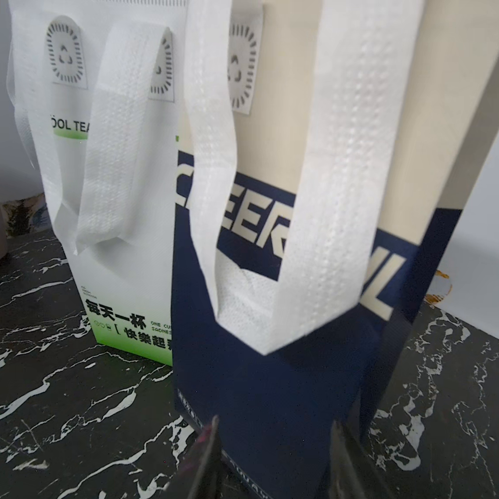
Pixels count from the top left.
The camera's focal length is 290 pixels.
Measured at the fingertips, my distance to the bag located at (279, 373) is 3.3cm.
